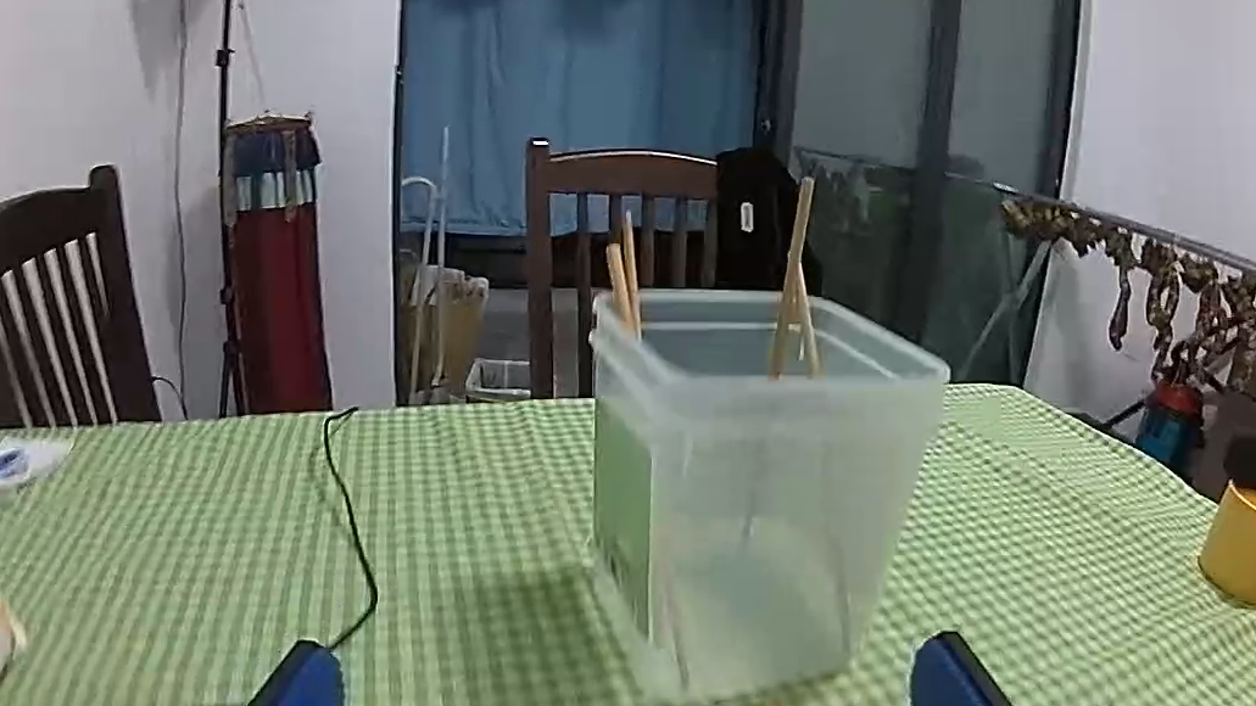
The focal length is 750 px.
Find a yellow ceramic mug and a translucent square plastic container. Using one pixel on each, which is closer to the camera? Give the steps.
Yellow ceramic mug: pixel (1243, 534), depth ≈ 44.4 cm
Translucent square plastic container: pixel (749, 502), depth ≈ 31.7 cm
Depths: 31.7 < 44.4
Closer: translucent square plastic container
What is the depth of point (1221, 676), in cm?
36.9
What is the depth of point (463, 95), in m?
2.831
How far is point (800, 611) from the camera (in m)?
0.359
